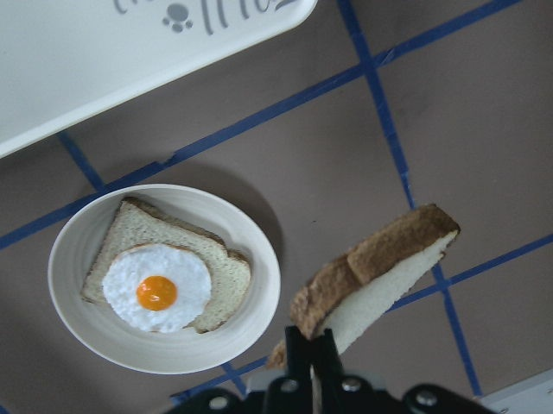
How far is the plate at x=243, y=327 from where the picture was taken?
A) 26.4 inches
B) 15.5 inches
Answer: B
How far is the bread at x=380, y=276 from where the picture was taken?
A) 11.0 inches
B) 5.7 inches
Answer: B
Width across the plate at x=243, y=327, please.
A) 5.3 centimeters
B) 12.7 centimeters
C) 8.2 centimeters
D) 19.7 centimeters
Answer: D
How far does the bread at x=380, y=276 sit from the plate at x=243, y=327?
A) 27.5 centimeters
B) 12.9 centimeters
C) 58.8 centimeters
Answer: A
